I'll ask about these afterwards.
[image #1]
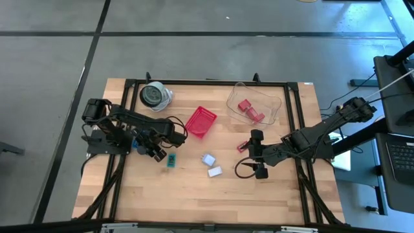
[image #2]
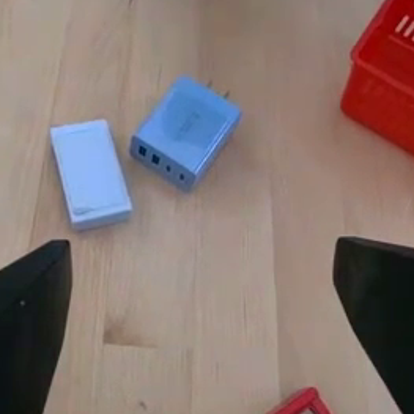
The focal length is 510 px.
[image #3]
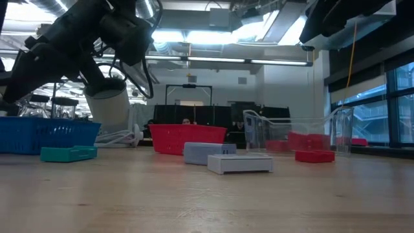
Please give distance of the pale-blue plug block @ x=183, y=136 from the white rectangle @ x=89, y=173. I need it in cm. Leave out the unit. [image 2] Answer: 5.9
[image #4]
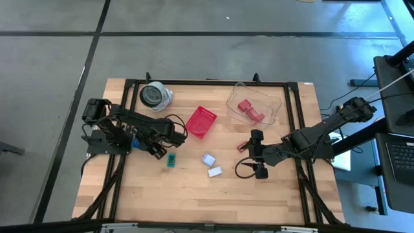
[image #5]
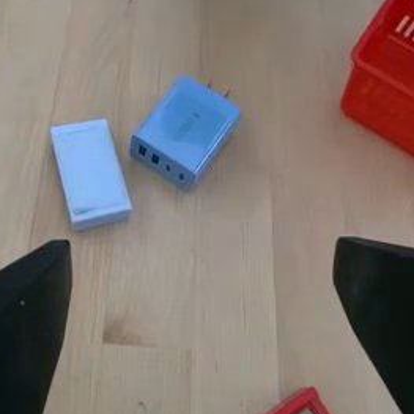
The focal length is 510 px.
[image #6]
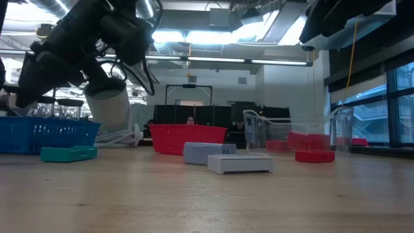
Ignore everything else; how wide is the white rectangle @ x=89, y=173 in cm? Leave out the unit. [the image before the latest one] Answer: 3.5
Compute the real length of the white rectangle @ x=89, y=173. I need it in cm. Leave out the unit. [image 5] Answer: 6.3
